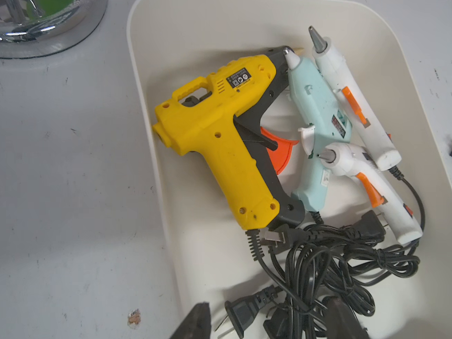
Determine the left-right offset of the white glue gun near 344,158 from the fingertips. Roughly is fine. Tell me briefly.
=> Probably 9 centimeters to the right.
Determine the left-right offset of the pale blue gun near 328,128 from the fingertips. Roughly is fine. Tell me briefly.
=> Probably 8 centimeters to the right.
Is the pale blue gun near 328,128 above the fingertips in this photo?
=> Yes.
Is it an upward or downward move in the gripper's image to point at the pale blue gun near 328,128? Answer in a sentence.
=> Shift up, then it points at the pale blue gun near 328,128.
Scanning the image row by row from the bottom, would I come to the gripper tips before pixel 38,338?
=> No.
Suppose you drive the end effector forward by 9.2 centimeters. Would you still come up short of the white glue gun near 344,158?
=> yes
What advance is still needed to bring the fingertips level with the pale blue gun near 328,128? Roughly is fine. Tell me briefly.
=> Around 16 centimeters forward.
